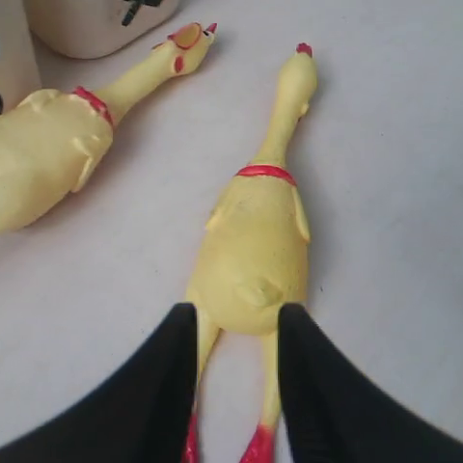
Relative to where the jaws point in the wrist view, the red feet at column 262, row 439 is 18.8 centimetres down.
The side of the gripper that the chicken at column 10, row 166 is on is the left.
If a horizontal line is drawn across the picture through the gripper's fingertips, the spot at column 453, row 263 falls above it.
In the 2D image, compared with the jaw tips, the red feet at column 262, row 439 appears lower.
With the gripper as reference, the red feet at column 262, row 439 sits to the right.
